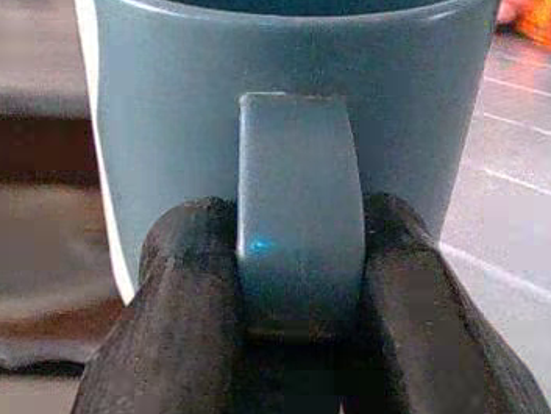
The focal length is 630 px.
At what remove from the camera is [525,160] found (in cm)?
42.1

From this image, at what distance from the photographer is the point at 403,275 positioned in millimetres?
72

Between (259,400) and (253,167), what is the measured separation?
30 mm

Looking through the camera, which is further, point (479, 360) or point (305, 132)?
point (305, 132)

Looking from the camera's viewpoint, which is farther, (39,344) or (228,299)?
(39,344)

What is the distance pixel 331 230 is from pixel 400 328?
0.046 ft

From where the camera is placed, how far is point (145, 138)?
0.346 feet

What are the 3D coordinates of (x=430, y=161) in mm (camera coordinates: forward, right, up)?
(115, 27, 8)

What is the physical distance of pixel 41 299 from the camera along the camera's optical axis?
87.9 cm

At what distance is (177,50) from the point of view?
0.297 feet

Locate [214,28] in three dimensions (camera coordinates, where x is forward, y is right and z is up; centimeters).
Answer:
(8.6, -0.9, 2.4)

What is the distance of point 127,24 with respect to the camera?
9.5cm

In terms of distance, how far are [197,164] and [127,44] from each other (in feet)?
0.072

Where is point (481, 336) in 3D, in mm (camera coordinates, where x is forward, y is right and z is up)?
(66, 21, -13)

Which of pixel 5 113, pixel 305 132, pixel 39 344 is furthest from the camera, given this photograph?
pixel 39 344

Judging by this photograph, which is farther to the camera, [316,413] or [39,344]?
[39,344]

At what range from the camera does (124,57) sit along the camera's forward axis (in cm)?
9.9

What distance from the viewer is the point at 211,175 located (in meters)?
0.100

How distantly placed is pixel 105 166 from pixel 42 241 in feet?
2.988

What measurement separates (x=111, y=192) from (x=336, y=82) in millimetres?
56

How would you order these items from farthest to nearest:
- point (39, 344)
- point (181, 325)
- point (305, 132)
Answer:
point (39, 344), point (305, 132), point (181, 325)

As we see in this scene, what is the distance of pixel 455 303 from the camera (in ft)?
0.225
